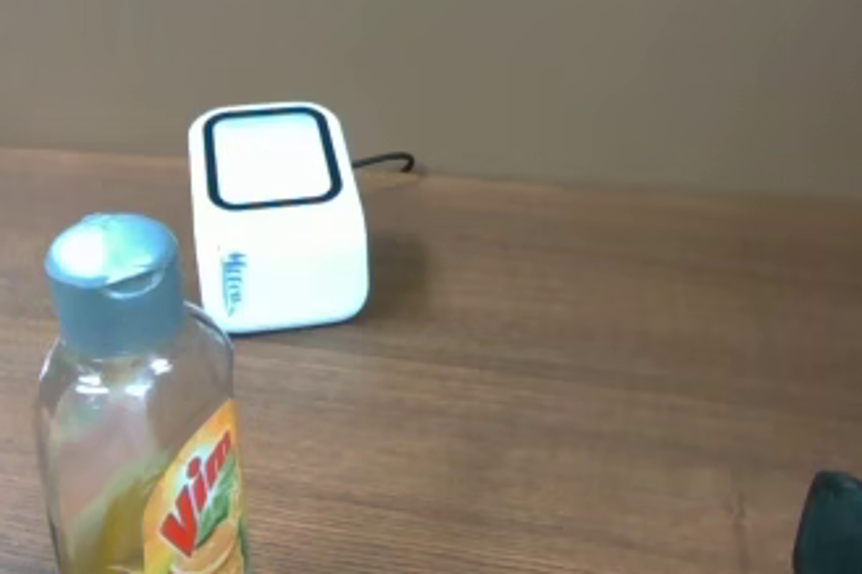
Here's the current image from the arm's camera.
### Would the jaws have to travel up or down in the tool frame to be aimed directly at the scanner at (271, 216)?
down

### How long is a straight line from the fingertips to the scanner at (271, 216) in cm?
about 35.5 cm

